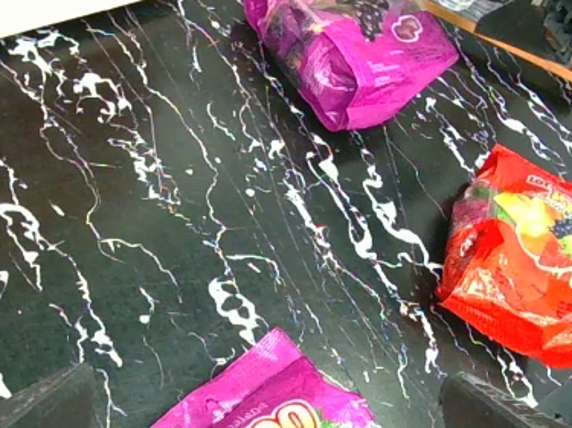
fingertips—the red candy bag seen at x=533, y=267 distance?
37.1 cm
